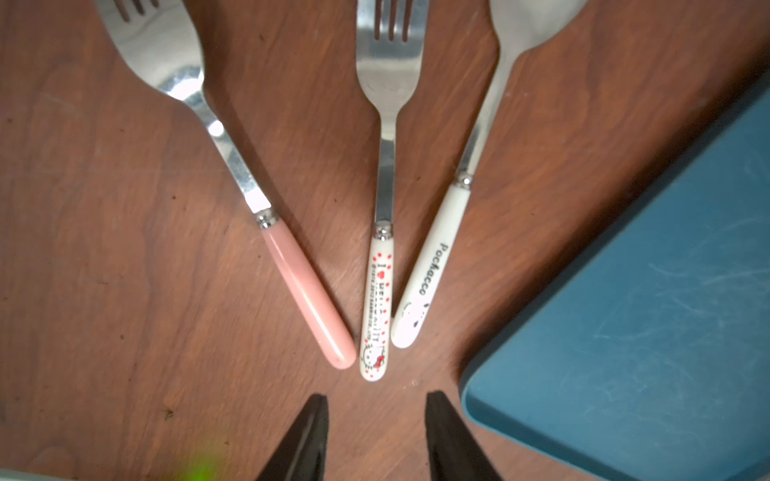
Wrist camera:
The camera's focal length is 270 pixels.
Question: wrist view, how much up or down to line the jaws with the white Pochacco spoon at pixel (428, 271)? Answer in millimetres.
Answer: up by 24

Question: Within 20 millimetres, is the end effector aimed at the pink-handled fork at pixel (306, 300)?
Answer: No

Question: how far is the hand from the Hello Kitty fork at pixel (377, 308) at the finger tips
Answer in millimetres.
Answer: 37

Question: What is the forward (approach-axis) distance from the jaw tips to the white Pochacco spoon at pixel (428, 271)? Answer in millimetres.
Answer: 37

Question: Camera-to-pink-handled fork at pixel (306, 300) range? Answer in millimetres.
Answer: 119

